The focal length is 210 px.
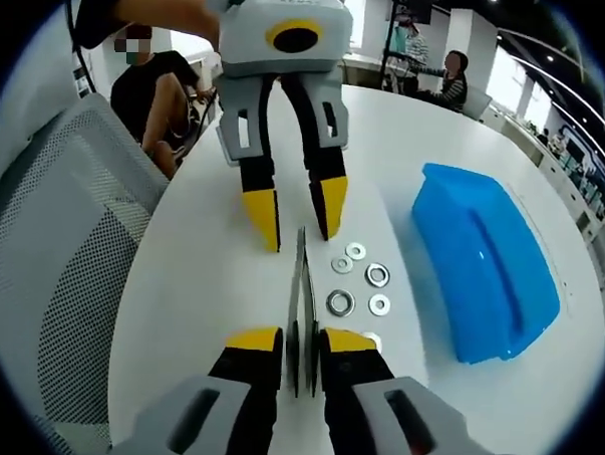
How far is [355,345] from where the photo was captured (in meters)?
0.083

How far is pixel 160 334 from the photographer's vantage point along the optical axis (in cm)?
10.8

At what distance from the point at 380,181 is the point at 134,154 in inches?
10.80

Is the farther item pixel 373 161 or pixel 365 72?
pixel 365 72

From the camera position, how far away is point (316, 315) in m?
0.127

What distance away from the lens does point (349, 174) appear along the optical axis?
22.3cm

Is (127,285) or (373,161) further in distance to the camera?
(373,161)

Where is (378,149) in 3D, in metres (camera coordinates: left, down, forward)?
(-0.105, -0.109, 0.267)

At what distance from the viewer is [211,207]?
0.184m

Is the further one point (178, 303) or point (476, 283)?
point (178, 303)

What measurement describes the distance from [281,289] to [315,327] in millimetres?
35

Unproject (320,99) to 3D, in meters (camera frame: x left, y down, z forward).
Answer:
(-0.012, -0.088, 0.127)

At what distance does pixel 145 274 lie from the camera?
0.136m

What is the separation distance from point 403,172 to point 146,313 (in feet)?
0.980

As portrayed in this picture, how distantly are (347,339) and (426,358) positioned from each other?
7.4 centimetres

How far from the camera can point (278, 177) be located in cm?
21.4

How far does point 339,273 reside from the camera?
0.147m

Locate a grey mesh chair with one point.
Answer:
(65,249)
